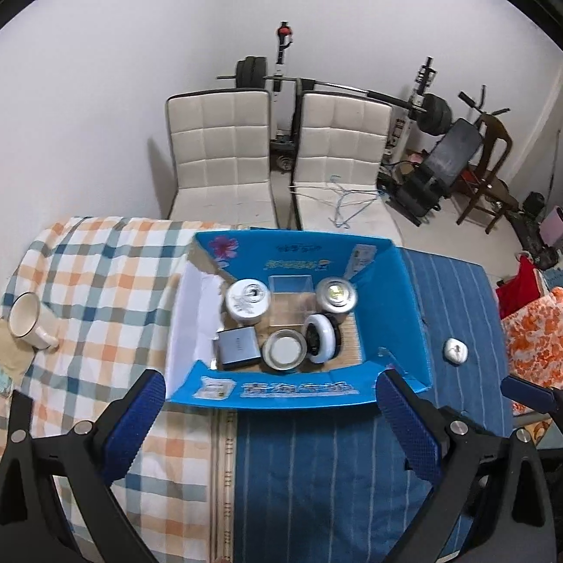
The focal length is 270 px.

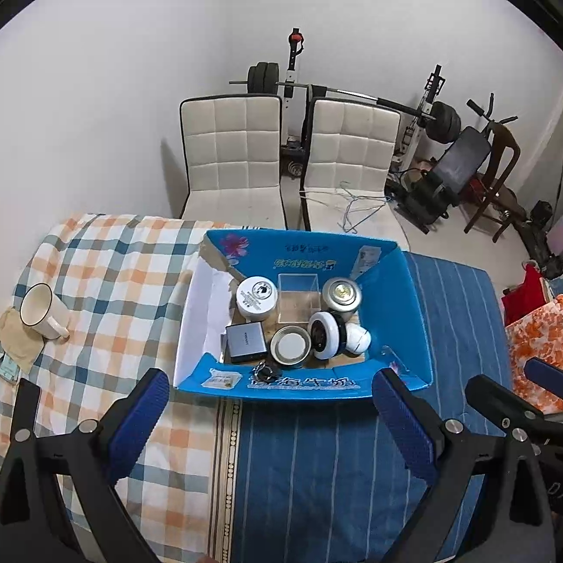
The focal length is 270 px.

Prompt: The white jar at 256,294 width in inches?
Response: approximately 3 in

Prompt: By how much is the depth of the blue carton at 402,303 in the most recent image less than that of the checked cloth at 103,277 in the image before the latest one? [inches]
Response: 3 in

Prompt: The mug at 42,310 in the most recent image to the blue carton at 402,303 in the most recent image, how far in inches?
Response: approximately 26 in

